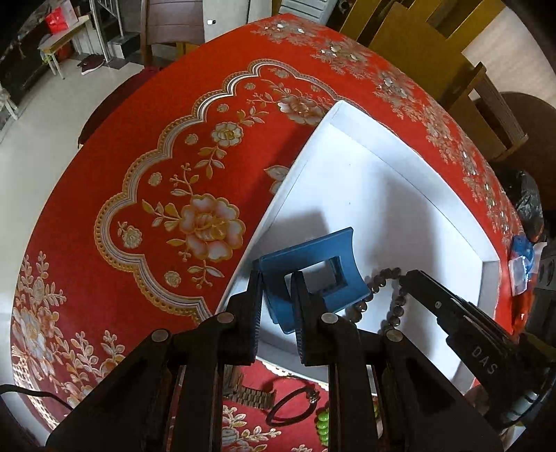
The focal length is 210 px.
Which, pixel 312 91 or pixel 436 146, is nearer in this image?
pixel 312 91

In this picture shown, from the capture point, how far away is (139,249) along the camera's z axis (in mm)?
129

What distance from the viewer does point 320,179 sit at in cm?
17.1

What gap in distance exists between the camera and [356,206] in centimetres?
17.2

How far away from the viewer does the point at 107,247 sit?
0.123 metres

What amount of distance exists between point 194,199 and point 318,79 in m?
0.204

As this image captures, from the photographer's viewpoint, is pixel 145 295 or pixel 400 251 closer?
pixel 145 295

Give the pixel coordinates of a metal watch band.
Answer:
(250, 396)

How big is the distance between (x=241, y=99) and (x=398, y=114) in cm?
21.6

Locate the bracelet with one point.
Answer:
(379, 278)

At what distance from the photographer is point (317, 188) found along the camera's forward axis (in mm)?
168

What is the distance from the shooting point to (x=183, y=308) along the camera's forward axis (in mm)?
128

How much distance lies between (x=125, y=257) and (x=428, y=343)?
29.1 cm

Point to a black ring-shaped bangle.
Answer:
[292, 403]

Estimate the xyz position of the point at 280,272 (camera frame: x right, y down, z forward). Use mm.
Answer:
(3, 25, 117)

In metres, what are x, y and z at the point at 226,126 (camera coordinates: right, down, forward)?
(-0.043, -0.087, 0.167)

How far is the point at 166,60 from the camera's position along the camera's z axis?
0.998 meters

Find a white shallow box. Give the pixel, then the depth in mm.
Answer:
(351, 146), 189 mm

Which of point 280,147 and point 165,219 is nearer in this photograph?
point 165,219

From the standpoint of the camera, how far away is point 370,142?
185 millimetres

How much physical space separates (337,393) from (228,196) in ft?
0.452
